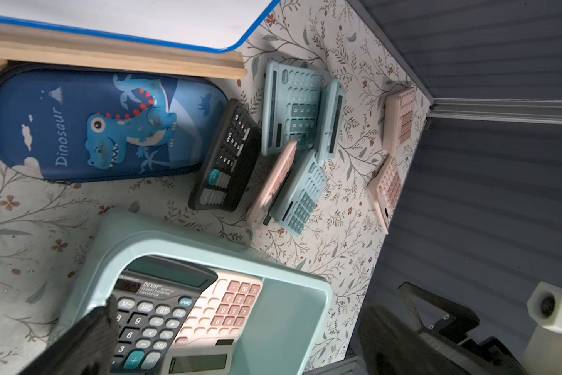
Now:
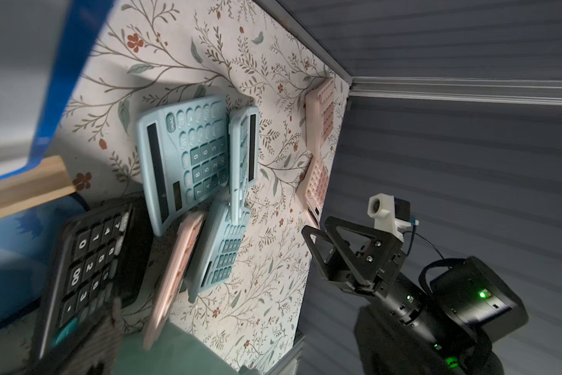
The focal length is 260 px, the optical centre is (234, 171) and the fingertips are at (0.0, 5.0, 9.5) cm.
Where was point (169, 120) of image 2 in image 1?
[284, 74]
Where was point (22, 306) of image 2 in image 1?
[183, 165]
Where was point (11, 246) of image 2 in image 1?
[192, 116]
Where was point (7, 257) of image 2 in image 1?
[188, 122]
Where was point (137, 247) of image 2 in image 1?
[248, 157]
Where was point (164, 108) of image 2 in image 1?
[282, 64]
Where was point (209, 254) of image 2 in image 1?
[291, 194]
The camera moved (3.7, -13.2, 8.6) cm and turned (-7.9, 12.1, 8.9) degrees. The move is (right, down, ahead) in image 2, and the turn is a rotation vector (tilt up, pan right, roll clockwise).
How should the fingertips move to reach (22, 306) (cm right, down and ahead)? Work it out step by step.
In image 1: (183, 165)
Lens distortion: small
With the camera's turn undone = (183, 165) rotated by (7.9, -12.1, -8.9) degrees = (119, 140)
Parallax in y = 140 − 306 = -166 px
Pixels from centre = 140 − 171 = -31 px
Depth = (focal length × move down − pixels from centre × move ahead) ÷ parallax = (260 × (-13.2) − (-31) × 8.6) ÷ (-166) = (-3432 − (-266.6)) ÷ (-166) = -3165.4 ÷ (-166) = 19.1 cm
Right of the camera ≈ -15.6 cm
Down from the camera ≈ 9.3 cm
Offset = (right, down, depth) − fingertips = (-15.6, 9.3, 19.1) − (0.0, 5.0, 9.5) = (-15.6, 4.3, 9.6) cm
Between the fingers? no
